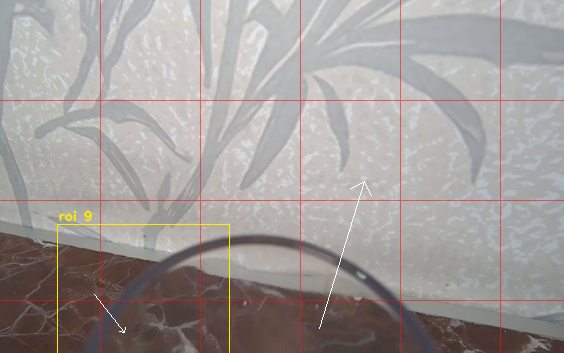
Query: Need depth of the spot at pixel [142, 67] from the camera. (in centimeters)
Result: 34.3 cm.
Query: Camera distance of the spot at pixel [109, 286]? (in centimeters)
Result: 36.2 cm.
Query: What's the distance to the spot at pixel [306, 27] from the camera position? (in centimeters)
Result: 30.6 cm.
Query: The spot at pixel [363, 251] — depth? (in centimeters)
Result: 39.8 cm.
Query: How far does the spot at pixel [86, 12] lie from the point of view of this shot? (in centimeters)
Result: 32.6 cm.
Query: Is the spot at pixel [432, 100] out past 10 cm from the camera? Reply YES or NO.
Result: YES.
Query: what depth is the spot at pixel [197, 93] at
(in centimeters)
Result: 34.8 cm.
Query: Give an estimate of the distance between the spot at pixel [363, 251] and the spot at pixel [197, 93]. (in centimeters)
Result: 25.4 cm.
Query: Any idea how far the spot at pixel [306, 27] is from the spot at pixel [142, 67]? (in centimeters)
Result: 17.9 cm.
